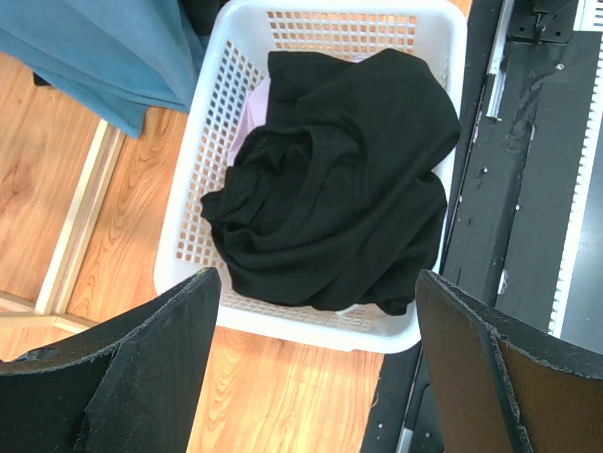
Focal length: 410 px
- Tell me how far into the scene the spot at 43,239 sits, measured from the camera.
- Close to 57.0 cm.
- Tell me how far into the scene the spot at 505,104 sits, measured from the camera.
- The depth is 46.9 cm.
- Checking: how far is the spot at 10,262 from my camera right now?
- Looks like 57.4 cm.
- Relative to the camera, is the spot at 328,46 farther off than the spot at 319,344?
- Yes
- Looking at this photo, is the spot at 345,52 farther from the camera than the spot at 271,225?
- Yes
